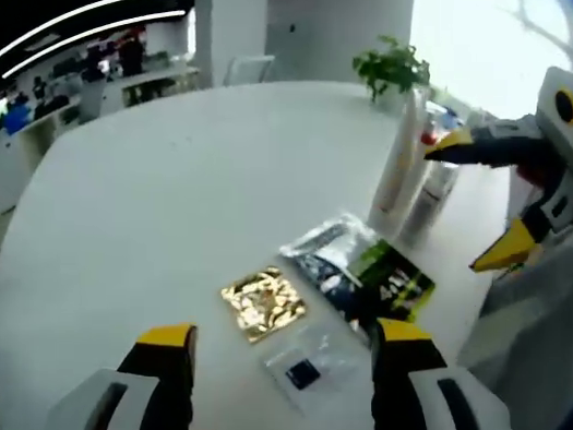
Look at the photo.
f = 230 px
**Question:** How far does the spot at pixel (318, 275) lie from the point of view of this shot (mm)?
**Answer:** Approx. 232mm.

**Question:** How much depth separates the white tube @ (397, 159) from the table @ (157, 198) (mm)?
**Answer:** Approx. 80mm.

**Question:** Can you tell how far the spot at pixel (366, 167) is from the camera (mm)?
**Answer:** Approx. 424mm.

**Question:** What is the distance between the camera and the spot at pixel (121, 287) (mm)?
**Answer:** Approx. 195mm.

**Question:** closest to cam between the spot at pixel (209, 298) and the flat sachets @ (359, 269)?
**Answer:** The spot at pixel (209, 298).

